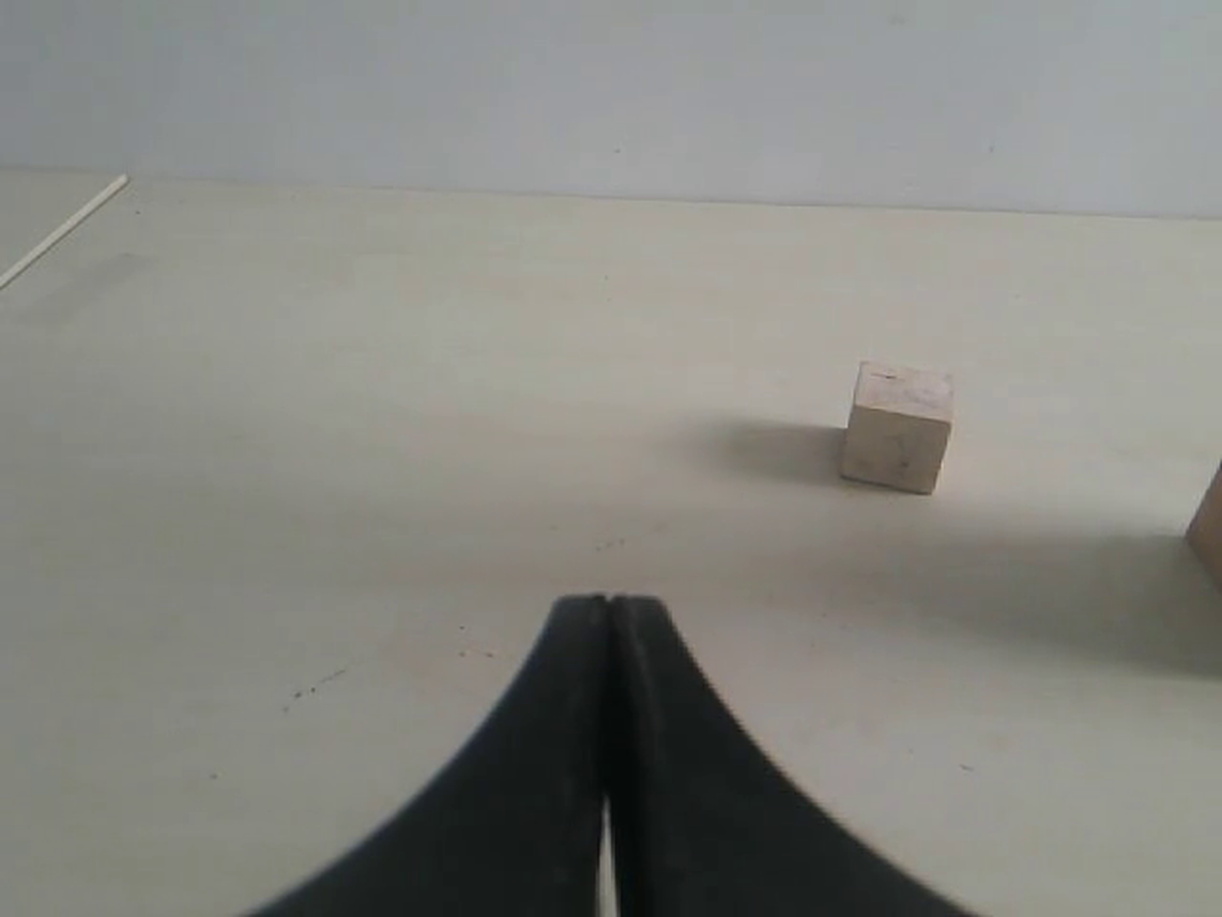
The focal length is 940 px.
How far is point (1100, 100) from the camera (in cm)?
61.2
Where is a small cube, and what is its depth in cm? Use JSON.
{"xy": [898, 438], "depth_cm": 39.8}
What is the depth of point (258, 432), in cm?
43.8
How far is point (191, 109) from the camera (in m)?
0.655
